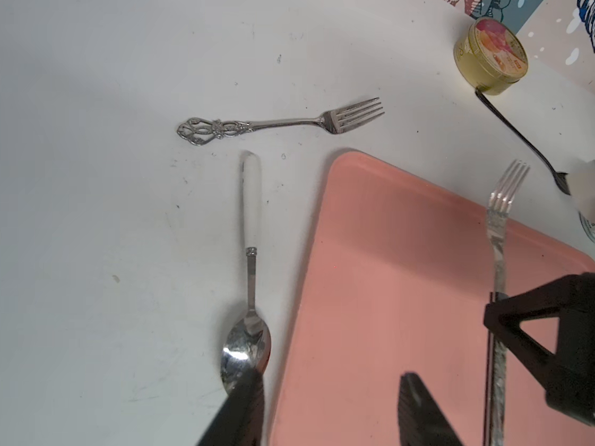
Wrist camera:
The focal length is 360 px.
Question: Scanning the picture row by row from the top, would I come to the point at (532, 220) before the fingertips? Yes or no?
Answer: yes

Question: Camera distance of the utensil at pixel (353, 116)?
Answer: 396 mm

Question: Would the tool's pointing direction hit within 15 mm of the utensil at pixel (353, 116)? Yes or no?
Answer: no

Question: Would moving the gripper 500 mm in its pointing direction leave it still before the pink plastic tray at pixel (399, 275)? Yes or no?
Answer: no

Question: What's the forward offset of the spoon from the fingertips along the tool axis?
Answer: 126 mm

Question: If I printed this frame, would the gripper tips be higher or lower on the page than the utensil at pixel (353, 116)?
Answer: lower

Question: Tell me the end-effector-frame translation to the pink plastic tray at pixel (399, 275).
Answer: right 62 mm; down 139 mm; forward 204 mm

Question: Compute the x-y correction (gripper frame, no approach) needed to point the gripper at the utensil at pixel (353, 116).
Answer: right 21 mm; down 29 mm

